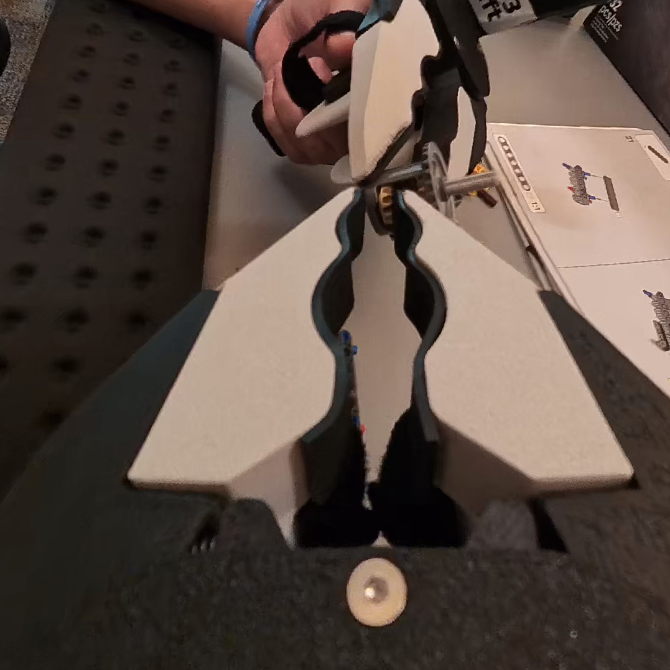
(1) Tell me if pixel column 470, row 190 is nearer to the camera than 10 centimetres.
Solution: Nope
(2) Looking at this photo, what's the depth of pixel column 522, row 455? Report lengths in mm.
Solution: 68 millimetres
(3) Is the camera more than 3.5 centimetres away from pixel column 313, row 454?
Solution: Yep
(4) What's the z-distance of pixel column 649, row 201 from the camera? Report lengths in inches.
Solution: 14.6 inches
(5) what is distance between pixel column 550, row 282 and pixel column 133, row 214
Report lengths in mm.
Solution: 255 millimetres
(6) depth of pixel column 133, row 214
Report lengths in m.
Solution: 0.254 metres
